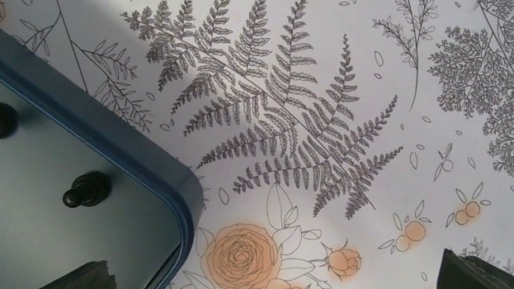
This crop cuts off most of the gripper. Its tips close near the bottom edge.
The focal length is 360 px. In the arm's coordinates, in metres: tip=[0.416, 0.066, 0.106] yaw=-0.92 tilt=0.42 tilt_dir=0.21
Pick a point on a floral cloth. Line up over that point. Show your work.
Floral cloth: at (379, 91)
Spot straight below the gripper: (253, 207)
Offset right in the image ≈ 0.069 m
Offset up in the image ≈ 0.061 m
Image right, in the arm's axes = (cos(yaw), sin(yaw)) = (cos(-0.92), sin(-0.92)) = (0.606, -0.796)
Image up, in the arm's axes = (-sin(yaw), cos(yaw)) = (0.796, 0.606)
Move = offset right * image right + offset up * image up = 0.069 * (0.606, -0.796) + 0.061 * (0.796, 0.606) = (0.090, -0.018) m
Goal = tip + move = (0.416, 0.066) + (0.090, -0.018) = (0.506, 0.048) m
Length of the move = sqrt(0.090^2 + (-0.018)^2) = 0.092 m
Lined up before the move (within 0.02 m)? 0.092 >= 0.02, so no
